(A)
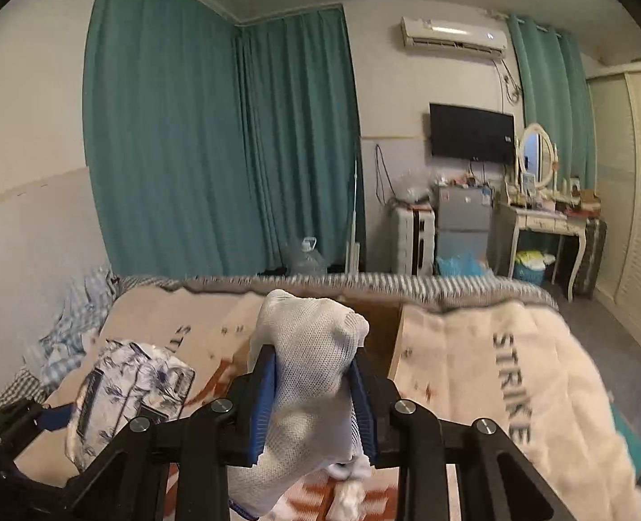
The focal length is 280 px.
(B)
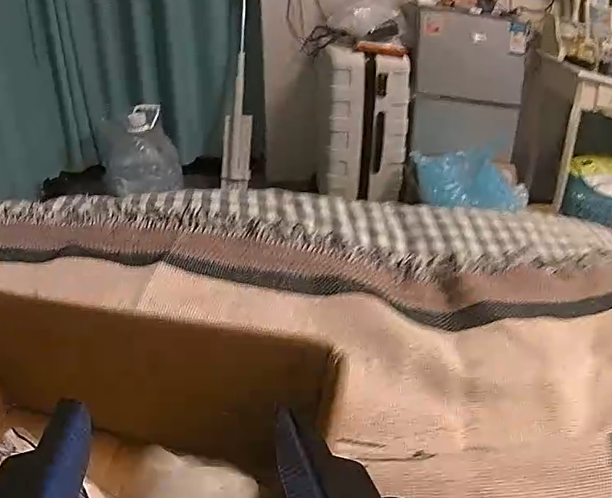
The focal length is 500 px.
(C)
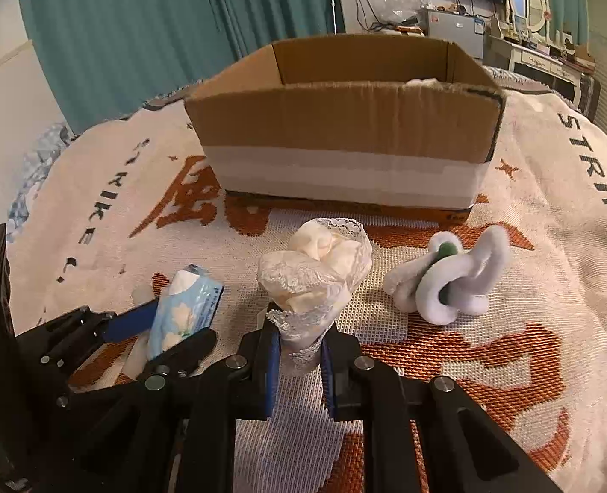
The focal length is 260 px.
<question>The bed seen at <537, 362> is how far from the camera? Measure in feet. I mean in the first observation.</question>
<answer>1.2 ft</answer>
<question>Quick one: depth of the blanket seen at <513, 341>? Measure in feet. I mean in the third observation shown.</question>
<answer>0.4 ft</answer>
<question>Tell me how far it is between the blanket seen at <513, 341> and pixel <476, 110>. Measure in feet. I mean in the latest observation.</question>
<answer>0.4 ft</answer>
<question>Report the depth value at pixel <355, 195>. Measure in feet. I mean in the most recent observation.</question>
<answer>0.6 ft</answer>
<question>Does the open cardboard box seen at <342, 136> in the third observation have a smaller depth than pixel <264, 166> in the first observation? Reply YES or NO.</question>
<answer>YES</answer>
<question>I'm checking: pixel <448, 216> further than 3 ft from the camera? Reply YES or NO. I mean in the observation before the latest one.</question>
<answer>NO</answer>
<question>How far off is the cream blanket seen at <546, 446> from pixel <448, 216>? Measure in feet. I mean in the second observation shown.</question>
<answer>0.9 ft</answer>
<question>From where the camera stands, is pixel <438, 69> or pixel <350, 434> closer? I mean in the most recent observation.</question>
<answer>Pixel <350, 434></answer>
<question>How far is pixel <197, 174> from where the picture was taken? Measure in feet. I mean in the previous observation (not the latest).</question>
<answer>6.8 ft</answer>
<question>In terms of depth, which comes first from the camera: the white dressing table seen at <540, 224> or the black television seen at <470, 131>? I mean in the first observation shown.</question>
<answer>The white dressing table</answer>
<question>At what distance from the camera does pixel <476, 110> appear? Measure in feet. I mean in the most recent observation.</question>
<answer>0.3 ft</answer>
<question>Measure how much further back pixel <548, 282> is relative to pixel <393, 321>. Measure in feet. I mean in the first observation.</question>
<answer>4.5 ft</answer>
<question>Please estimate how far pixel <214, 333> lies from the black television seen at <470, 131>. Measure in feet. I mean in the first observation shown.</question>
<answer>7.0 ft</answer>
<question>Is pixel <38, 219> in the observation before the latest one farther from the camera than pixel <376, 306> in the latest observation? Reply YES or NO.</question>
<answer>YES</answer>
